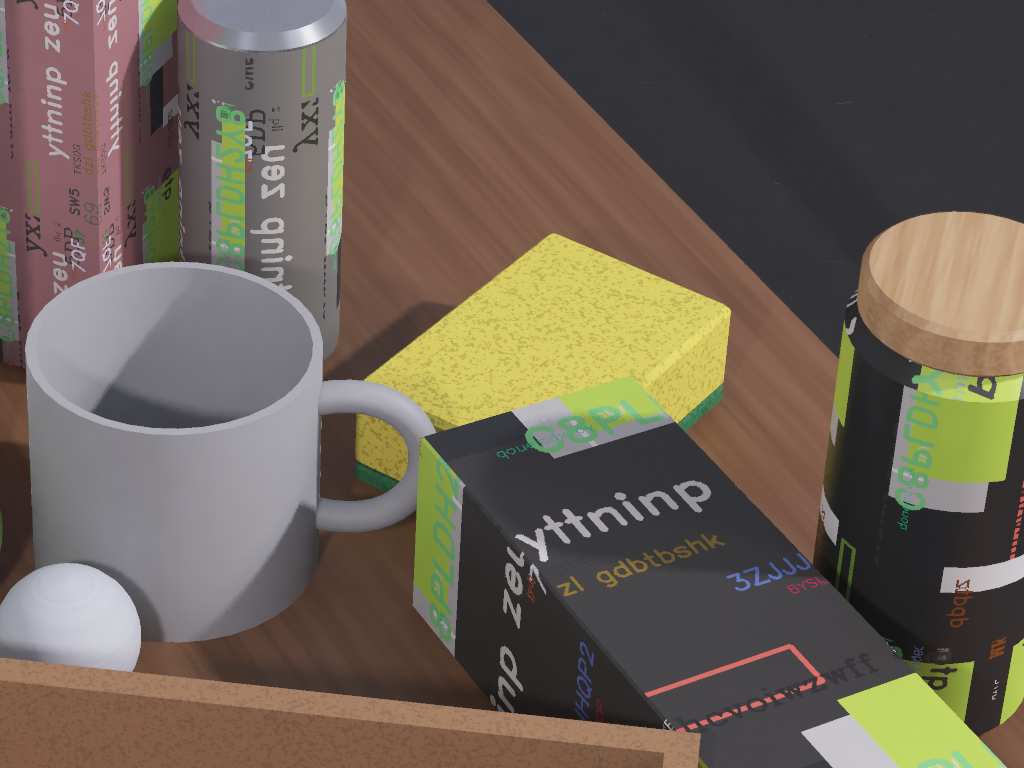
Measure how far the mug @ (197, 491) and the can @ (265, 144) are from each other. (Unit: m) Number only. -> 0.134
The surface at (868, 449) is less than 0.6 m from camera, true? True or false? -> False.
How far back from the lens is the can @ (265, 144)? (Unit: m) Number only. -> 1.085
what's the real distance the surface at (596, 673) to the ball @ (70, 619)
(Unit: m) Number only. -> 0.153
I'd like the distance from the camera to the mug @ (197, 491). (Unit: m) Number only. -> 1.005
1.8 m — is the jar @ (935, 457) closer than that to the camera? True or false? -> True.
